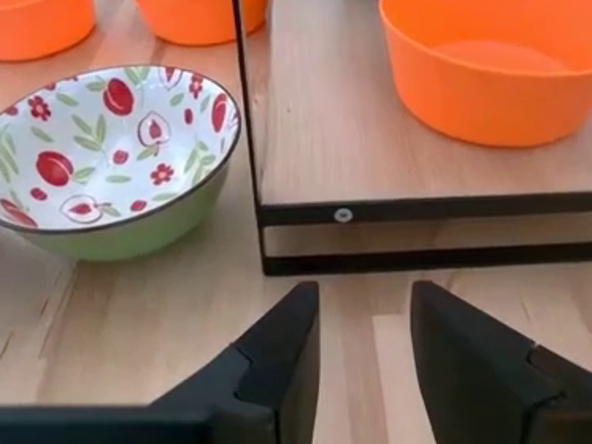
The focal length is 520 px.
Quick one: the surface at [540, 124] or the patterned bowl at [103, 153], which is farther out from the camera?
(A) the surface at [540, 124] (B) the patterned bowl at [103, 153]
B
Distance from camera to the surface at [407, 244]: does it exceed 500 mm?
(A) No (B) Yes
A
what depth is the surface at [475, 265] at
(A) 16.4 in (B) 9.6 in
B
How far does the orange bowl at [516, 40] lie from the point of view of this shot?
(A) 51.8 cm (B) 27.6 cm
B
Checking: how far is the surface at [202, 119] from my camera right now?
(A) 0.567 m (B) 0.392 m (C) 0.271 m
C
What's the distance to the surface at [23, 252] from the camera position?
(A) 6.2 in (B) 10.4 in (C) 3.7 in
B
